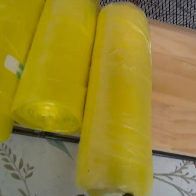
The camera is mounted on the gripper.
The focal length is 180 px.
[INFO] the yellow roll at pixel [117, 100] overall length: 13 cm
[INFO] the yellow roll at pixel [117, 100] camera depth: 11 cm
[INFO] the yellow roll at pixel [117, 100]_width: 4 cm
